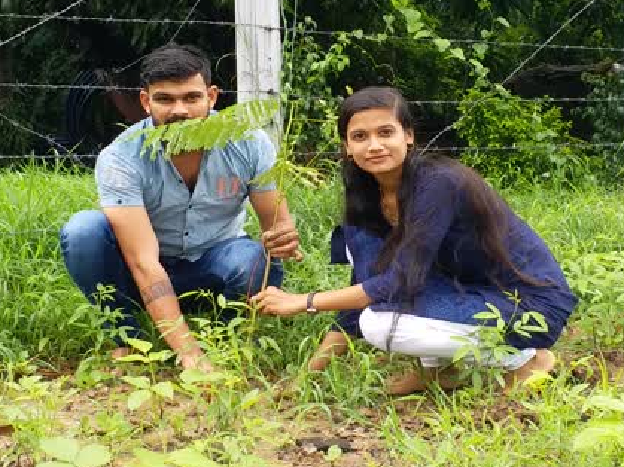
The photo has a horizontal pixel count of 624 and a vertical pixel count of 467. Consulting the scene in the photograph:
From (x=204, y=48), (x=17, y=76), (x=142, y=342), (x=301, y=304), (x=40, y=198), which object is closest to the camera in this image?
(x=142, y=342)

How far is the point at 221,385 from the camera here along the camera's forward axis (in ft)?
8.98

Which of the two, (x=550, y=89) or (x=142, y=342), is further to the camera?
(x=550, y=89)

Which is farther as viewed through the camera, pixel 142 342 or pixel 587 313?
pixel 587 313

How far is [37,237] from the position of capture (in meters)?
3.97

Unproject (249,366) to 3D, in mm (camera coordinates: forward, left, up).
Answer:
(3132, 183, -389)

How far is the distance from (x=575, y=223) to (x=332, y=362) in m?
2.12

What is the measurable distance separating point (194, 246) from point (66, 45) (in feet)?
21.0

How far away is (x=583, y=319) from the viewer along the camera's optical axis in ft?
11.2

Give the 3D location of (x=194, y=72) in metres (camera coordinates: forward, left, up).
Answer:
(3.09, 0.34, 0.47)

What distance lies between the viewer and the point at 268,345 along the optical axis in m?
3.32

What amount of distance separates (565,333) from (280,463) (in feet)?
4.44

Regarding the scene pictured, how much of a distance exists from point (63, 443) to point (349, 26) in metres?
6.03

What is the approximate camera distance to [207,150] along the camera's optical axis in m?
3.29

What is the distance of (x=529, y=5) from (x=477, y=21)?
388 millimetres

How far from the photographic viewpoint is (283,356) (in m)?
3.29

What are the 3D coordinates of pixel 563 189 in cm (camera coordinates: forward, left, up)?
(625, -147, 26)

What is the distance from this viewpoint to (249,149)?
3.40 metres

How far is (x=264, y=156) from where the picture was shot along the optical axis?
3.39 meters

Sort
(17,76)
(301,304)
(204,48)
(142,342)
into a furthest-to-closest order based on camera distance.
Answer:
(17,76) > (204,48) > (301,304) > (142,342)

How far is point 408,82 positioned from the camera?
28.9 feet

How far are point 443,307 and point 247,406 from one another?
2.16 ft

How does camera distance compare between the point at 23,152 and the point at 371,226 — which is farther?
the point at 23,152
